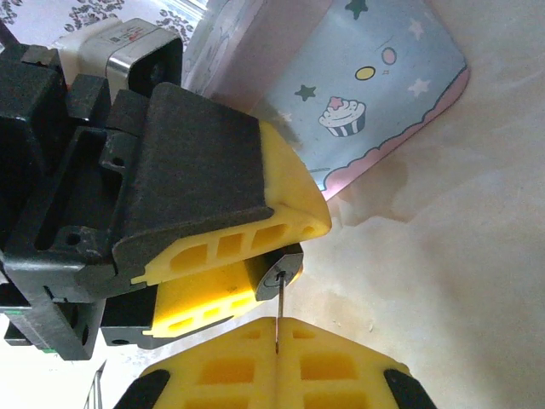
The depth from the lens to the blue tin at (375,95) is 4.2 inches.
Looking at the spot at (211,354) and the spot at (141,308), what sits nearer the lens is the spot at (211,354).
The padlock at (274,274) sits 4.5 inches from the camera.
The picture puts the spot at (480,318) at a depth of 3.5 inches.
